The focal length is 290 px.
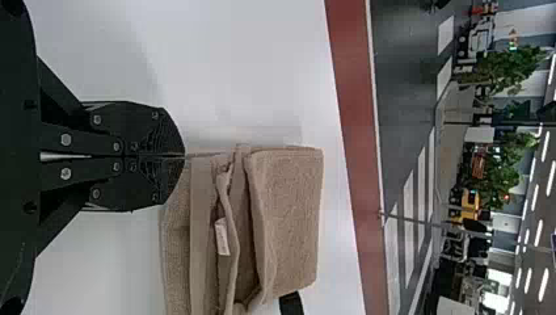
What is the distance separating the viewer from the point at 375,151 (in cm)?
319.5

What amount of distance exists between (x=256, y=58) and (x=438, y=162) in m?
7.429

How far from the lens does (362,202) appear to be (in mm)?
3002

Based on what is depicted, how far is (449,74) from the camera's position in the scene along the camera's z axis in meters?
7.166

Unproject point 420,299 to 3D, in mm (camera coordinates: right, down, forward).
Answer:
(3448, 3485, 6829)

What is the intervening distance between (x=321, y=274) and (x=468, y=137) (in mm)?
12568

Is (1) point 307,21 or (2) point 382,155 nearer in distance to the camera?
(1) point 307,21

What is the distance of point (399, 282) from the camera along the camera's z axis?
15.987 ft

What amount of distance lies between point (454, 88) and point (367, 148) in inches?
230.56

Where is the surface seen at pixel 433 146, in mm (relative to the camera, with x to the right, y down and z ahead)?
(3376, -217, 6147)

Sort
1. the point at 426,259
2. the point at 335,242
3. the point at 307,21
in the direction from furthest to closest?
the point at 426,259 → the point at 335,242 → the point at 307,21

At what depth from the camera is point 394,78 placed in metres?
3.521

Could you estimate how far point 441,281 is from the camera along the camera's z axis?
7855 millimetres

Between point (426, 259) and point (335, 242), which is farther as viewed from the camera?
point (426, 259)

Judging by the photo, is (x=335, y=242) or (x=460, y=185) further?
(x=460, y=185)

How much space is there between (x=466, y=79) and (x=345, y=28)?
656.2 cm

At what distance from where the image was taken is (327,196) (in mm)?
495

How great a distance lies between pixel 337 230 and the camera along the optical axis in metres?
0.547

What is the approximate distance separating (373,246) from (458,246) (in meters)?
5.832

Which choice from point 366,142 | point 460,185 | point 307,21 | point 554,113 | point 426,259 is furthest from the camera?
point 460,185

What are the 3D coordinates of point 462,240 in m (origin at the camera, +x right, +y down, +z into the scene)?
(4.969, 2.282, 7.598)

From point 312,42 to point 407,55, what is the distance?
160.80 inches

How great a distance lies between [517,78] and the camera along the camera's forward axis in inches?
272.53
